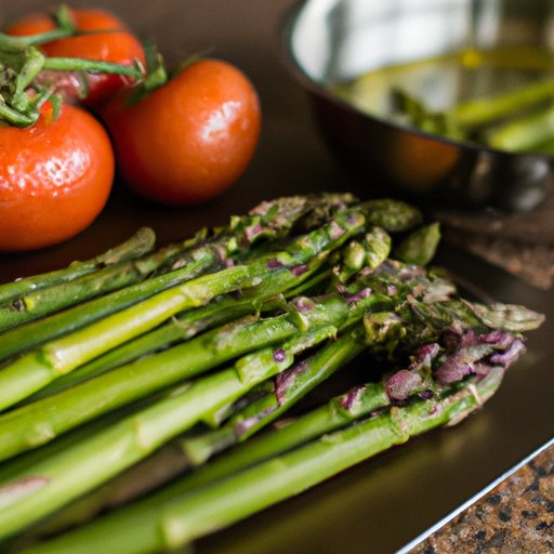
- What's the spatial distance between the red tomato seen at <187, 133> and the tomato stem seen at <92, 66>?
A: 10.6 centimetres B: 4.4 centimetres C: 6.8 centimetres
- B
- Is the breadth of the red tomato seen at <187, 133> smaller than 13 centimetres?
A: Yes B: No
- A
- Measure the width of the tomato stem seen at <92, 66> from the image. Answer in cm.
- 0.4 centimetres
